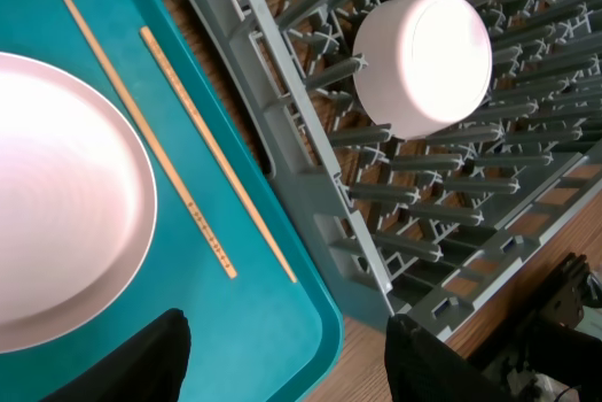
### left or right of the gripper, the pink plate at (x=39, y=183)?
left

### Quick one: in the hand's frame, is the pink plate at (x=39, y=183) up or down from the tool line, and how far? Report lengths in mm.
30 millimetres down

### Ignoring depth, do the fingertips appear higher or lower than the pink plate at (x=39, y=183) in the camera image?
lower

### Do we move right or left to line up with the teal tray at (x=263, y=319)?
left

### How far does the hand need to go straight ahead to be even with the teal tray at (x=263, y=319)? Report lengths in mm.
176 millimetres

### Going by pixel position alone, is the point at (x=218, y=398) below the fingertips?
yes

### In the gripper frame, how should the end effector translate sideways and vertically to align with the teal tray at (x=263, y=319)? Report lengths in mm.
22 millimetres left and 170 millimetres down

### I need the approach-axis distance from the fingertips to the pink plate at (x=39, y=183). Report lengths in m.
0.157 metres

